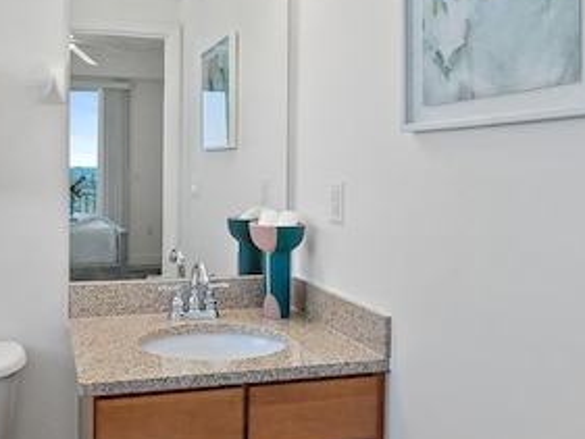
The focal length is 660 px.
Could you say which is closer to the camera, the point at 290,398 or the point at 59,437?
the point at 290,398

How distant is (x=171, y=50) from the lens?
2.06 m

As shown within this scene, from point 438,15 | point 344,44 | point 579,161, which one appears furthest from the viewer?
point 344,44

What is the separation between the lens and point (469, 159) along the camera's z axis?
54.2 inches

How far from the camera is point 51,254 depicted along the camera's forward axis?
76.0 inches

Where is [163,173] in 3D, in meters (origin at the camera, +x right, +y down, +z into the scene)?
(-0.42, -0.15, 2.08)

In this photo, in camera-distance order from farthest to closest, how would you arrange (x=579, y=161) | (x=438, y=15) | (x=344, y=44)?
(x=344, y=44)
(x=438, y=15)
(x=579, y=161)

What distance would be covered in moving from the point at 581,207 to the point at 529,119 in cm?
18

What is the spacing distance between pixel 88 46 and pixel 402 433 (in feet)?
4.54

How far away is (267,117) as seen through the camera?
84.7 inches

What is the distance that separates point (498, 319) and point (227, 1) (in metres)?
1.33

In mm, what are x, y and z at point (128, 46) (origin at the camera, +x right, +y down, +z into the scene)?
(-520, -544, 1993)

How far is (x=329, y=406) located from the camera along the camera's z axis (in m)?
1.63

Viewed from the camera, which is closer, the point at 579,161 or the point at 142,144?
the point at 579,161

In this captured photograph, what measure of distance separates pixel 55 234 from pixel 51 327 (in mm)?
285

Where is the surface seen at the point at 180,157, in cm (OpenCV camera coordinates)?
(-37, -20, 210)

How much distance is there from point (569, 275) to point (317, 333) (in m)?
0.85

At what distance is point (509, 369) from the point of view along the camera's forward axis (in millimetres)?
1306

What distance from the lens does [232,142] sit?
215 cm

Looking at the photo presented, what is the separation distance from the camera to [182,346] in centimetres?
189

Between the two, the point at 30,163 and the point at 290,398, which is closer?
the point at 290,398

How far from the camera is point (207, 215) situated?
7.02 ft

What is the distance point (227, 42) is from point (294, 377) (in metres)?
1.12
